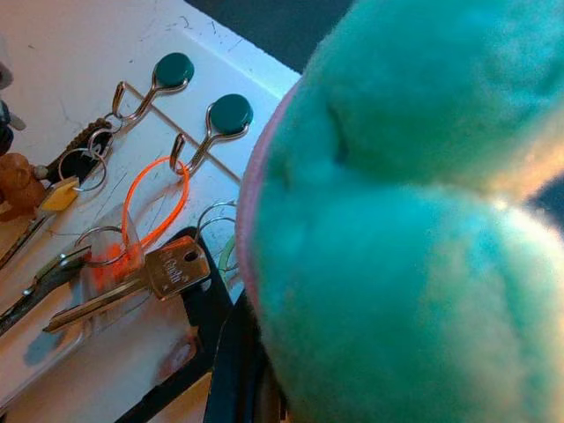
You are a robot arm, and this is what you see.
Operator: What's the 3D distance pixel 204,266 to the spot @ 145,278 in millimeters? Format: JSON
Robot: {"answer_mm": 22}
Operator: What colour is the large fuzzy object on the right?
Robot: Teal green
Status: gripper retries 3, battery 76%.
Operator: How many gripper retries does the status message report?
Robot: The status message reports 3 gripper retries.
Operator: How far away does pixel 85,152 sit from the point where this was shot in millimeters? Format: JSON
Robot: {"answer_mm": 176}
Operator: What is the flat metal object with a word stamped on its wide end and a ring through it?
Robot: It is a key.
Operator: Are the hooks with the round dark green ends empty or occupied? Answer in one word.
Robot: Occupied
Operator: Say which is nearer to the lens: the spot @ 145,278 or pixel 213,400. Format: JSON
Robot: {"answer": "pixel 213,400"}
